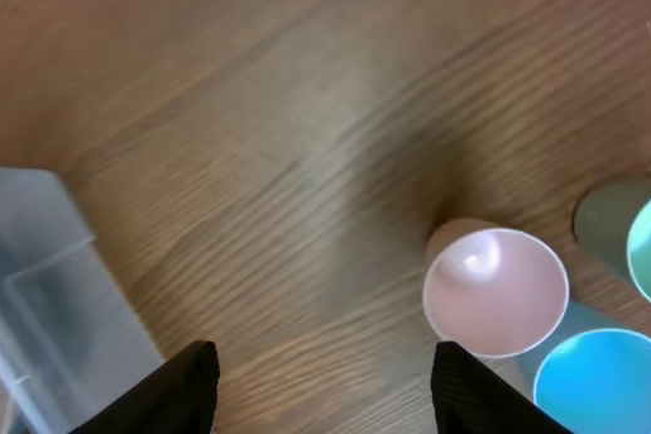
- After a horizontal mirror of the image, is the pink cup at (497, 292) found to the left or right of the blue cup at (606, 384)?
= right
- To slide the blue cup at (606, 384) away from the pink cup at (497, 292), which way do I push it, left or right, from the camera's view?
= right
